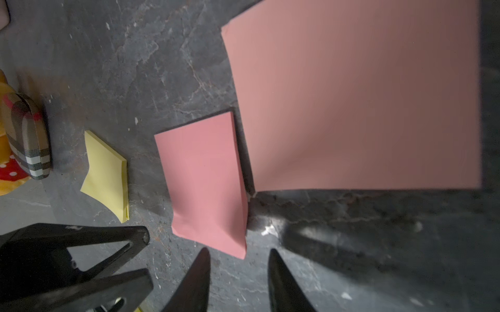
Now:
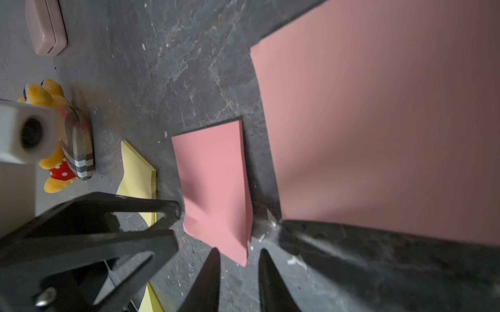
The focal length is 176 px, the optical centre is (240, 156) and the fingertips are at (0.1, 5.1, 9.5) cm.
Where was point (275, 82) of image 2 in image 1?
[245, 62]
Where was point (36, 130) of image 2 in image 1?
out of view
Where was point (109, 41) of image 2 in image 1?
[65, 19]
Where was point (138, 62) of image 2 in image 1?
[102, 43]
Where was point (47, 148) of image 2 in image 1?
out of view
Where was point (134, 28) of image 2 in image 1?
[95, 5]
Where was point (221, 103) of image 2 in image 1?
[194, 85]
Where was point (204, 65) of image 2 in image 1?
[176, 46]
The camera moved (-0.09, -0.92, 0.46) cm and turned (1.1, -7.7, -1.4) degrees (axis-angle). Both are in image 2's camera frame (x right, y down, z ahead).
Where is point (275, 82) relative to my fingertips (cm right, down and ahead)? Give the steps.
In image 1: (245, 62)
Lens distortion: small, but non-square pixels can throw off triangulation
Depth ≈ 7.8 cm
Right of the camera ≈ 1.5 cm
Down from the camera ≈ -3.1 cm
Offset = (right, down, depth) - fingertips = (1.5, -3.1, 7.8) - (0.1, 5.1, 9.5) = (1.4, -8.2, -1.7) cm
Would the fingertips close on that exact spot? no
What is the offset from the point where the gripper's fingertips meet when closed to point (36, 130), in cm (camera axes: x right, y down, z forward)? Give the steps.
In image 1: out of view, so can't triangulate
Depth ≈ 10.8 cm
Right of the camera = (x - centre x) × depth / focal length = (36 - 240) × 10.8 / 176 = -12.5 cm
Down from the camera = (y - centre y) × depth / focal length = (130 - 156) × 10.8 / 176 = -1.6 cm
Offset = (right, down, depth) - fingertips = (-12.5, -1.6, 10.8) - (0.1, 5.1, 9.5) = (-12.6, -6.7, 1.3) cm
Would the fingertips close on that exact spot? no
